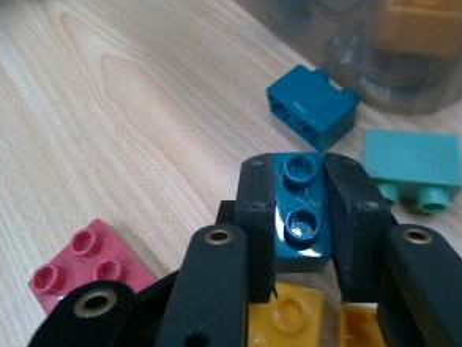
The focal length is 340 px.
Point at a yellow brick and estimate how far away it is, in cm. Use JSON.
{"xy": [284, 322], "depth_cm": 8.7}
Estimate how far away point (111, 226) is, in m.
0.132
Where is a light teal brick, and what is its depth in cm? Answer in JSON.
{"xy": [413, 163], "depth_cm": 11.2}
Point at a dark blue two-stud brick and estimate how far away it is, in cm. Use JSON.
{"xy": [300, 227], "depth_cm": 8.6}
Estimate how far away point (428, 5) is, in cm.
9.0
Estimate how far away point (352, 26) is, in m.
0.111
